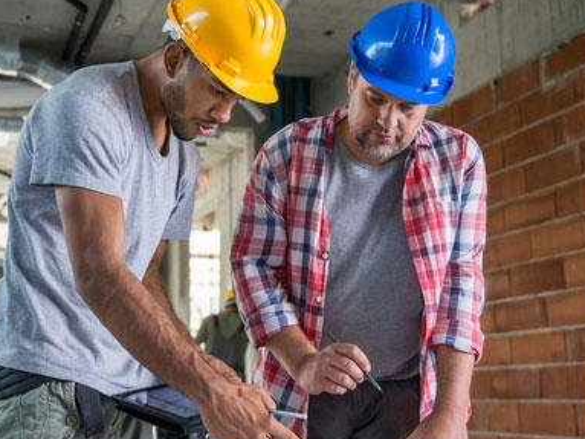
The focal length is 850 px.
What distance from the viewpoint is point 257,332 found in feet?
5.71

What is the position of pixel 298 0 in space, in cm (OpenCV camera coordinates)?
(4, -162, 629)

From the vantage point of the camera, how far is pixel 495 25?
5.39 meters

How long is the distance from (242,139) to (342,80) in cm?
171

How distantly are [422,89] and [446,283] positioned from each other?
410mm

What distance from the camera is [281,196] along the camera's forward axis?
184 cm

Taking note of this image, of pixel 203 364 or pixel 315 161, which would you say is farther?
pixel 315 161

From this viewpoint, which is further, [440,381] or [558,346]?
[558,346]

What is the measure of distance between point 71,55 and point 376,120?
587 cm

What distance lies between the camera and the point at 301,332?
1723 millimetres

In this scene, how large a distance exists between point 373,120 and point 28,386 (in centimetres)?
89

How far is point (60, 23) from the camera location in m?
6.65

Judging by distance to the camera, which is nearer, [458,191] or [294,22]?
[458,191]

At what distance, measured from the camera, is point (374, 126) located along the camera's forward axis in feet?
5.96

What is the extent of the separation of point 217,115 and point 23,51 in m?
5.49

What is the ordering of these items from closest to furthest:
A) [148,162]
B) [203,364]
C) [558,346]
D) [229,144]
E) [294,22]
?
[203,364]
[148,162]
[558,346]
[294,22]
[229,144]

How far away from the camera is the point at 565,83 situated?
469 centimetres

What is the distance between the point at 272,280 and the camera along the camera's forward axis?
71.9 inches

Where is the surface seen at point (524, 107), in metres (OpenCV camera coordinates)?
(1.31, -0.64, 5.00)

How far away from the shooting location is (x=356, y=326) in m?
1.84

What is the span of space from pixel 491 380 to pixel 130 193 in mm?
4013

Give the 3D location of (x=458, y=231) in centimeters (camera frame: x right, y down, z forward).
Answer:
(35, 3, 187)

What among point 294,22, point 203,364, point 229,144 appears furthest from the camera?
point 229,144
